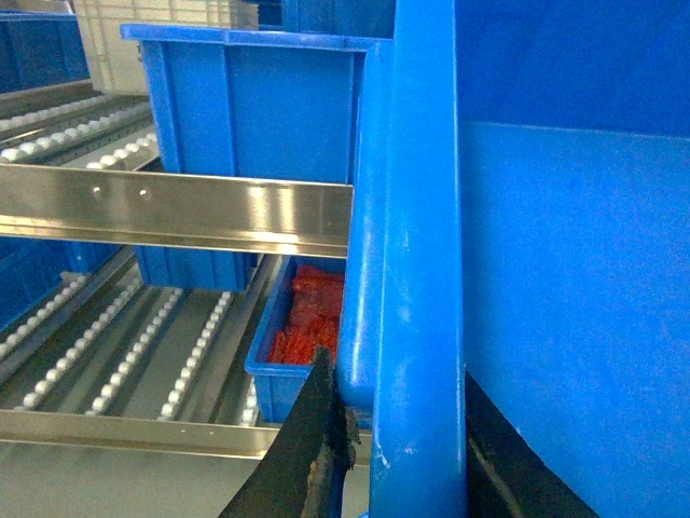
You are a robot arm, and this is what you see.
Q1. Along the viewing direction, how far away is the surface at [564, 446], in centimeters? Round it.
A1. 21 centimeters

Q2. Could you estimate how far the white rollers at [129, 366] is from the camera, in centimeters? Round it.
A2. 104 centimeters

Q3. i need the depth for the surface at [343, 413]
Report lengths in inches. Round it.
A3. 3 inches

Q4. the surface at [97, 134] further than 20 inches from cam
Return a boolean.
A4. true

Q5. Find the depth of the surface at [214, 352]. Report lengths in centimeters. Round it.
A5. 112 centimeters

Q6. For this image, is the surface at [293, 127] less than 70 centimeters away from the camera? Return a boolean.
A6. true

